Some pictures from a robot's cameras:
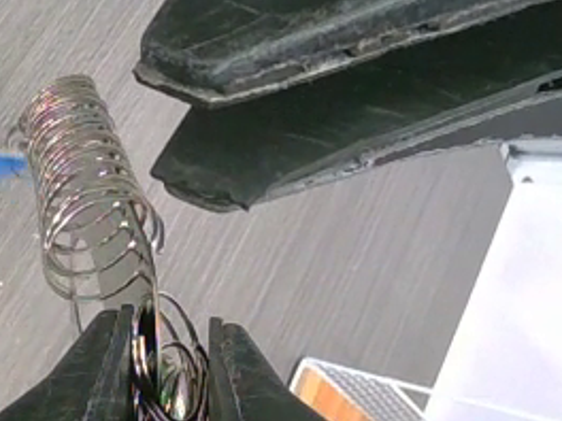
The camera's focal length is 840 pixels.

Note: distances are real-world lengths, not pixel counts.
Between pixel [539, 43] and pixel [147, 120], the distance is 15.6 in.
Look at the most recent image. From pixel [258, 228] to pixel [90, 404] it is 21.0 in.
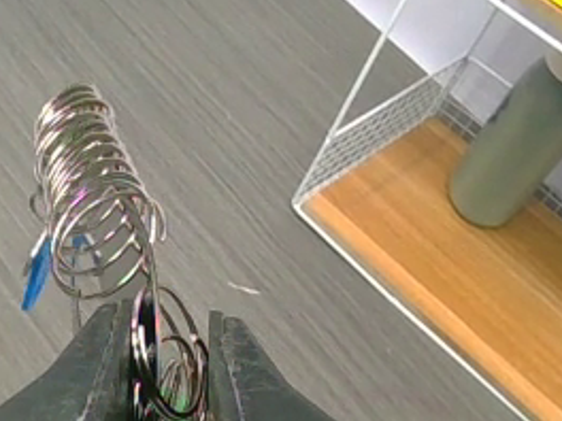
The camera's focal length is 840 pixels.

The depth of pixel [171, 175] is 25.6 in.
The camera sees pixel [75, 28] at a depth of 28.5 in.
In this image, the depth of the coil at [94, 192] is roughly 6.3 in.
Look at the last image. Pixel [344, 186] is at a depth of 26.8 in.
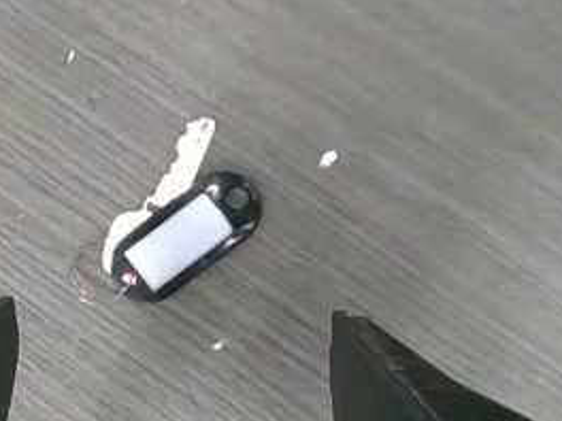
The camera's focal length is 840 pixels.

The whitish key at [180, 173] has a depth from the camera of 9.4 in.
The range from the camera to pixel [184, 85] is 9.4 in.
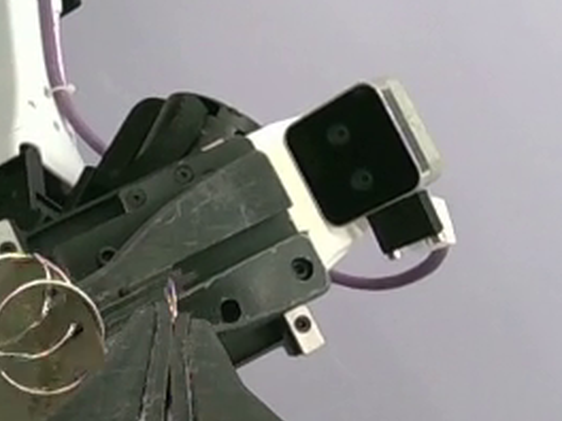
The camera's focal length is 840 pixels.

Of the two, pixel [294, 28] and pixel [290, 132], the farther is pixel [294, 28].
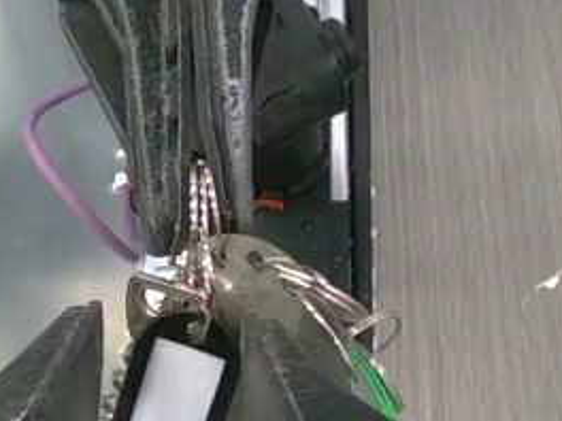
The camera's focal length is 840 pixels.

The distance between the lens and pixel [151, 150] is 6.2 in.
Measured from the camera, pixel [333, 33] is 17.0 in away.
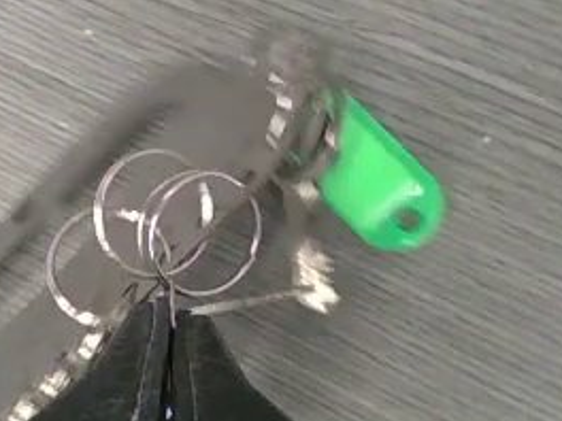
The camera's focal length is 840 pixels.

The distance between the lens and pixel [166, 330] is 5.3 in.
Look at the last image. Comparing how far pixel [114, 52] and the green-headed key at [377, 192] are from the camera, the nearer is the green-headed key at [377, 192].
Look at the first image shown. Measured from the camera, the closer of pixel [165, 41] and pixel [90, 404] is pixel [90, 404].
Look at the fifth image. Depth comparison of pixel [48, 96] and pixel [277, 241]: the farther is pixel [48, 96].
